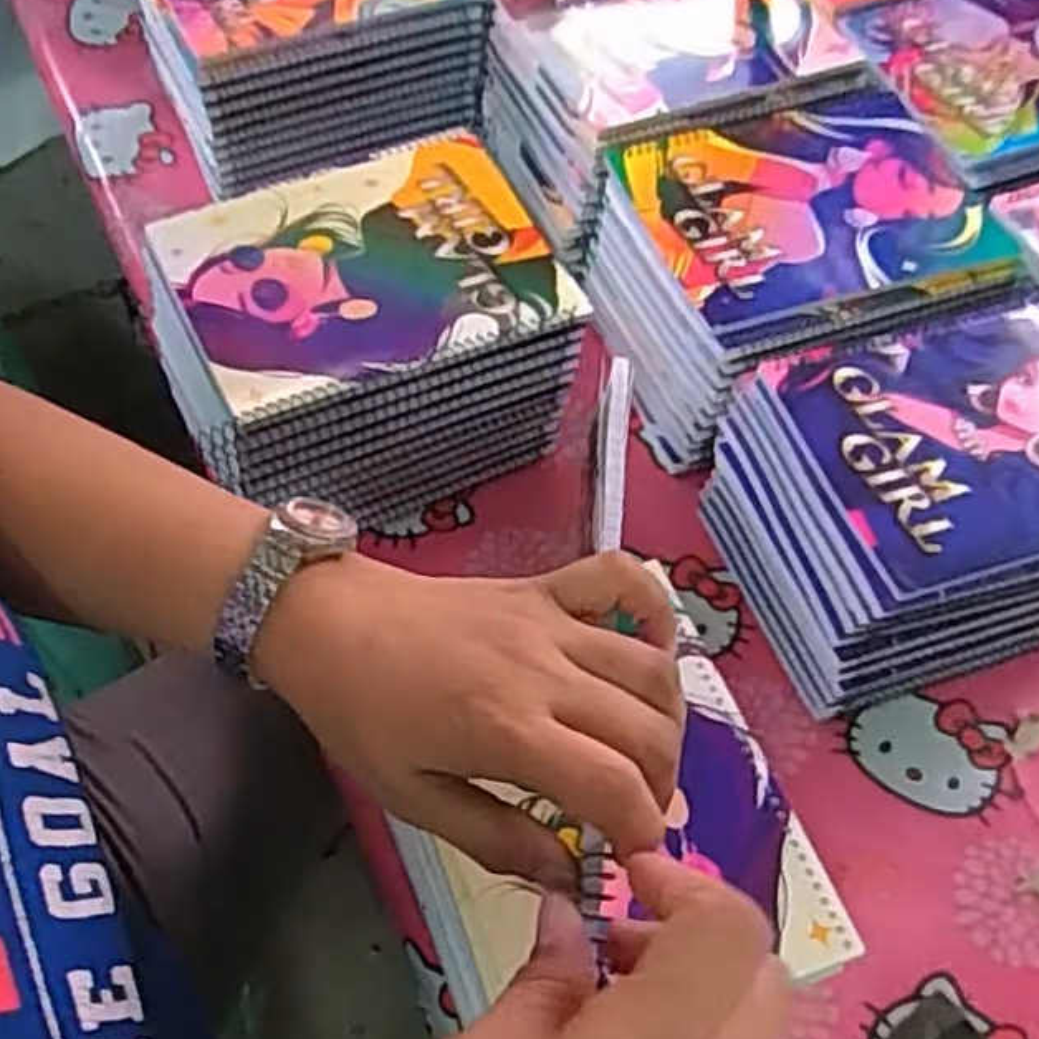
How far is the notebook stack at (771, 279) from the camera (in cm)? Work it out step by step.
Opposite edges: (606, 343), (943, 151)
Actual span ≈ 24.6 cm
Span in the image = √((943 - 606)² + (343 - 151)²) = 388 px
Focal length ≈ 1060 px
Depth = focal length · actual span / span in the image = 1060 · 24.6 / 388 = 67.2 cm
